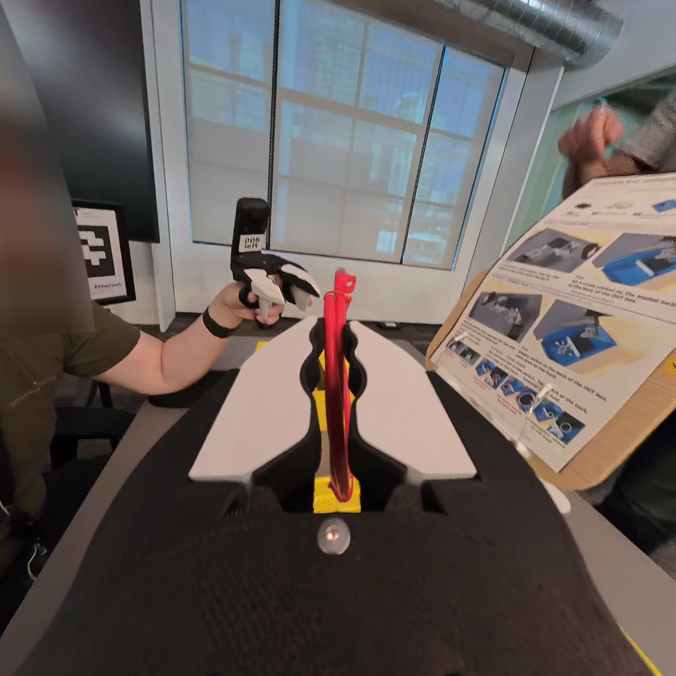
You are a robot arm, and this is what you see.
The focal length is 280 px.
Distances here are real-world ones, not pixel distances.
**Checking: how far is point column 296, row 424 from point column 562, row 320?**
17.8 inches.

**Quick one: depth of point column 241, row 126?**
99.4 inches.

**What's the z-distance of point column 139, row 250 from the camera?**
94.3 inches.

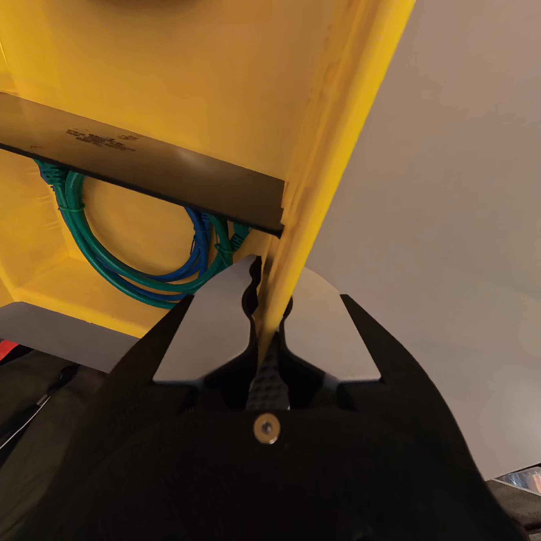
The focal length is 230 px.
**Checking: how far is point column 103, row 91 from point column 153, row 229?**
3.4 inches.

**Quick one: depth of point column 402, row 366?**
2.7 inches.

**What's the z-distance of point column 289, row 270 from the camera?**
3.0 inches.

